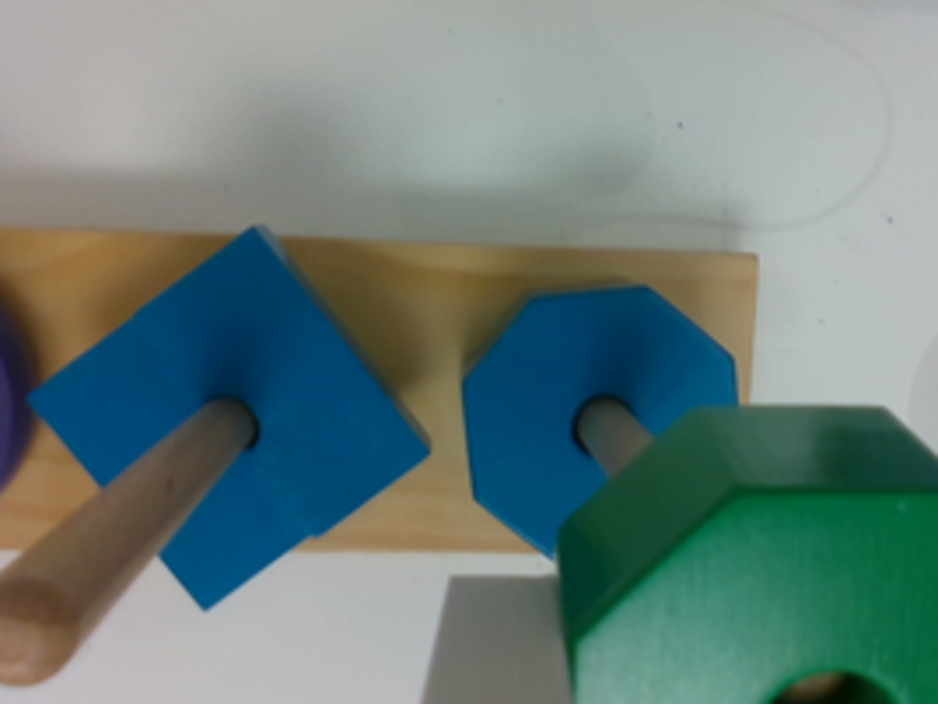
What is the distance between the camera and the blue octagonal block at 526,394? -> 26.7 cm.
